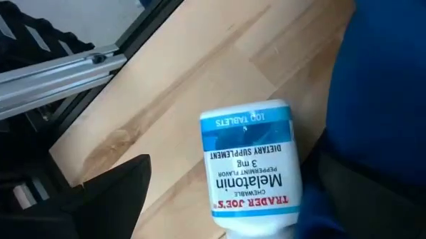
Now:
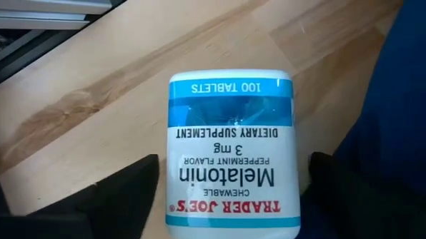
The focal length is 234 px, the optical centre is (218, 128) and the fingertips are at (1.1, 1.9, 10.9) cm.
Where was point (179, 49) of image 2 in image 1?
[183, 84]
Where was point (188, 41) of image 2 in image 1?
[189, 77]
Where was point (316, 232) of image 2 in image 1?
[313, 207]
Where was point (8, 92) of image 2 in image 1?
[71, 138]
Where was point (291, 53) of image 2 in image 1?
[270, 73]
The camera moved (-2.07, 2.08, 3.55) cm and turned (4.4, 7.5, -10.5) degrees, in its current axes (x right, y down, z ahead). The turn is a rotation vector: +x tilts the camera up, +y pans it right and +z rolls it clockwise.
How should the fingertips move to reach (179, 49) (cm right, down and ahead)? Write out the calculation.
Same point in image 1: (183, 84)
Lens distortion: small
With the camera's turn undone = (183, 84) rotated by (-4.4, -7.5, 10.5) degrees = (159, 93)
Disparity in y = 93 - 49 = 44 px
Pixels from centre = 93 - 128 = -35 px
Depth = (focal length * move down - pixels from centre * move ahead) / disparity = (234 * 2.08 - (-35) * 3.55) / 44 = (486.72 - (-124.25)) / 44 = 610.97 / 44 = 13.9 cm
Right of the camera = (x - centre x) * depth / focal length = (179 - 218) * 13.9 / 234 = -2.3 cm
Down from the camera = (y - centre y) * depth / focal length = (49 - 128) * 13.9 / 234 = -4.7 cm
From the fingertips = (right, down, depth) - fingertips = (-2.3, -4.7, 13.9) - (1.1, 1.9, 10.9) = (-3.4, -6.6, 3.0) cm
Would closing now pinch that exact spot? no
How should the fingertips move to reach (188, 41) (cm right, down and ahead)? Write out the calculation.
Same point in image 1: (189, 77)
Lens distortion: small
With the camera's turn undone = (189, 77) rotated by (-4.4, -7.5, 10.5) degrees = (166, 87)
Disparity in y = 87 - 41 = 46 px
Pixels from centre = 87 - 128 = -41 px
Depth = (focal length * move down - pixels from centre * move ahead) / disparity = (234 * 2.08 - (-41) * 3.55) / 46 = (486.72 - (-145.55)) / 46 = 632.27 / 46 = 13.7 cm
Right of the camera = (x - centre x) * depth / focal length = (188 - 218) * 13.7 / 234 = -1.8 cm
Down from the camera = (y - centre y) * depth / focal length = (41 - 128) * 13.7 / 234 = -5.1 cm
From the fingertips = (right, down, depth) - fingertips = (-1.8, -5.1, 13.7) - (1.1, 1.9, 10.9) = (-2.9, -7.0, 2.8) cm
Would closing now pinch that exact spot? no
